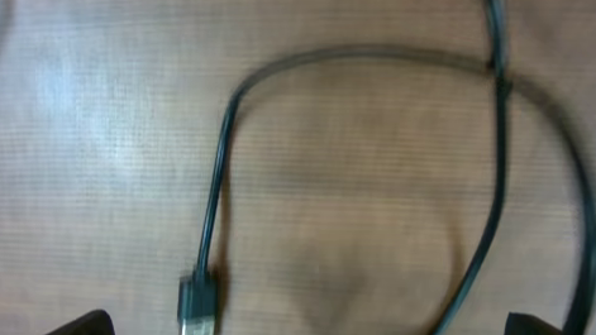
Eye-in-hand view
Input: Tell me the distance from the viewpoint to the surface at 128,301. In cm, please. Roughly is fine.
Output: 16 cm
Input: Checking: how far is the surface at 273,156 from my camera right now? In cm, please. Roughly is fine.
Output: 15 cm
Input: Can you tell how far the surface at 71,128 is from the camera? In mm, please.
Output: 157 mm
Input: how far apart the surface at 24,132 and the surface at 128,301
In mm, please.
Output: 76 mm
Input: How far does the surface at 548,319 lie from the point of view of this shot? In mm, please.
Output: 135 mm
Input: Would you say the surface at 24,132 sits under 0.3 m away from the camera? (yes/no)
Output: yes
